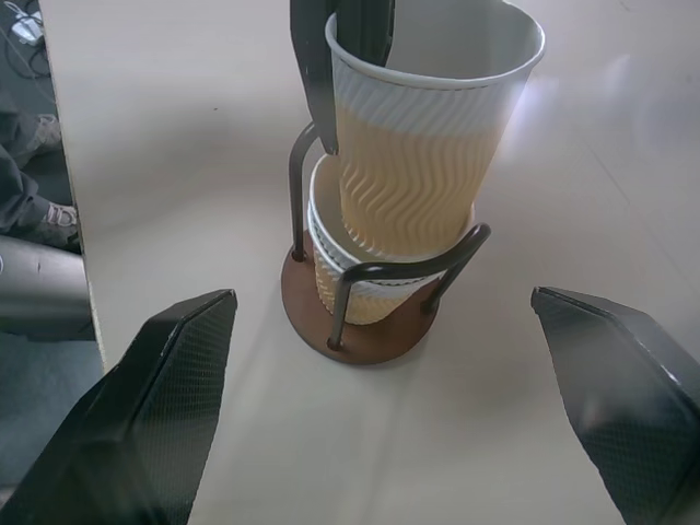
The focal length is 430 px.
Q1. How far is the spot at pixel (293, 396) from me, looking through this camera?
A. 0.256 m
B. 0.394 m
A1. A

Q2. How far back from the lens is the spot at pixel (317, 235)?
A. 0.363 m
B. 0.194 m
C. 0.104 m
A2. B

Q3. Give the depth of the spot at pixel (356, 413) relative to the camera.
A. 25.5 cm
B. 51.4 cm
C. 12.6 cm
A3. A

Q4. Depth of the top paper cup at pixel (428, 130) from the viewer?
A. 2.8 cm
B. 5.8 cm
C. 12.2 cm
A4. C

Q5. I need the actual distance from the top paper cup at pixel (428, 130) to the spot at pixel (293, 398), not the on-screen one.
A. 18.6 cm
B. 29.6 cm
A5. A

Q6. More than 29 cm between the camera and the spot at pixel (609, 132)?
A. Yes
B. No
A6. A

